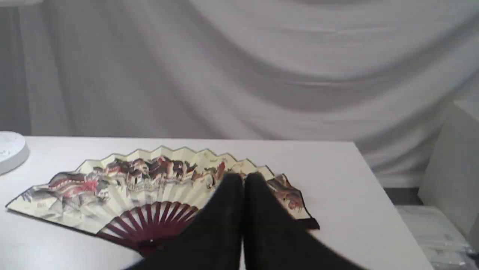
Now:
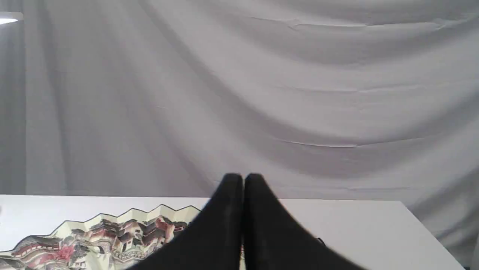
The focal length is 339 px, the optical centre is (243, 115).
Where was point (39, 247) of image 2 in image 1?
[69, 181]
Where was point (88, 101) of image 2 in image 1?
[81, 42]
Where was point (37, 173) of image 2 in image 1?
[39, 108]
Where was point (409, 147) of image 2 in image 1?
[377, 86]
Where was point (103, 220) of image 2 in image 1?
[116, 159]
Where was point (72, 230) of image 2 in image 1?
[93, 167]
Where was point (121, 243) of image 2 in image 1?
[133, 177]
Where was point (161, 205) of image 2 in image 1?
[161, 147]
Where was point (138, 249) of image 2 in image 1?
[146, 182]
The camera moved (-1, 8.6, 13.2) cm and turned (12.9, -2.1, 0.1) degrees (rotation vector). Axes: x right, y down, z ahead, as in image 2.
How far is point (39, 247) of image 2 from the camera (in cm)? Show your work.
Match in image 1: (69, 181)
Lens distortion: small
With the camera's turn undone = (69, 181) rotated by (-12.9, 2.1, -0.1) degrees = (73, 264)
Parallax in x = 73 - 39 = 34 px
Pixels from centre = 73 - 243 = -170 px
Depth = (focal length · move right - pixels from centre · move ahead) / parallax = (339 · (-1) - (-170) · 13.2) / 34 = (-339 - (-2244)) / 34 = 1905 / 34 = 56.0 cm
